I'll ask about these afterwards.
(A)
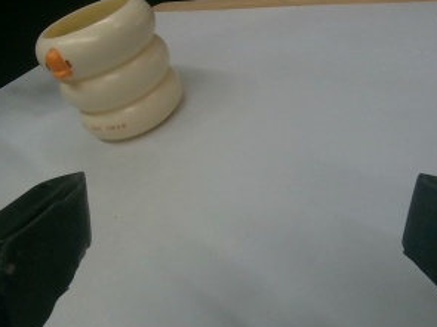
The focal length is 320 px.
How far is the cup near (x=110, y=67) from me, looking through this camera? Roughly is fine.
Roughly 0.25 metres from the viewpoint.
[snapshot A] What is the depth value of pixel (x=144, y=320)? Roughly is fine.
Pixel (x=144, y=320) sits about 0.16 metres away.
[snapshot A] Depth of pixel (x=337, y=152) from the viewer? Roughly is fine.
Somewhere near 0.21 metres.
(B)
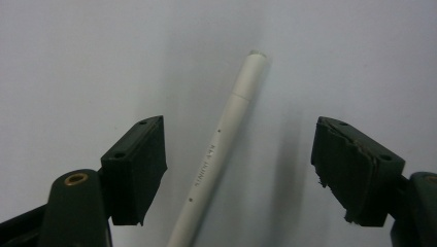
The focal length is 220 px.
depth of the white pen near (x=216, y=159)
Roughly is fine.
0.14 metres.
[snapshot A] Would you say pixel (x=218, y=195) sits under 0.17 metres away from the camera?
No
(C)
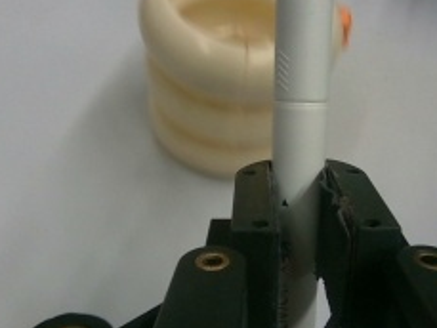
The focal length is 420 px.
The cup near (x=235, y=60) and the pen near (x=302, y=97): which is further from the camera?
The cup is further away.
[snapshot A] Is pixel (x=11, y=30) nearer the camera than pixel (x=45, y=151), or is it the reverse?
Should be pixel (x=45, y=151).
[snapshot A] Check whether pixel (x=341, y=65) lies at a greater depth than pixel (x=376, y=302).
Yes
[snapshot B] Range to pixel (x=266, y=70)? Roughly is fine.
0.14 metres or so.
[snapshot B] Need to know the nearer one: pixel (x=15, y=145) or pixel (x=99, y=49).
Pixel (x=99, y=49) is in front.
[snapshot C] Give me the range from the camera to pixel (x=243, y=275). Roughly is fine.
0.07 metres, roughly.
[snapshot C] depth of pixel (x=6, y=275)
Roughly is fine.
Its depth is about 0.22 metres.
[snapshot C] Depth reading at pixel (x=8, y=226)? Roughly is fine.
Around 0.24 metres.
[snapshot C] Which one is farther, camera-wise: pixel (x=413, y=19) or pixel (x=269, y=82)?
Pixel (x=413, y=19) lies farther out.
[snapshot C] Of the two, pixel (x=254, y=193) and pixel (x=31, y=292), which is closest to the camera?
Pixel (x=254, y=193), by the look of it.
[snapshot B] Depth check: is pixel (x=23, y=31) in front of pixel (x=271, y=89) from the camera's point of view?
No
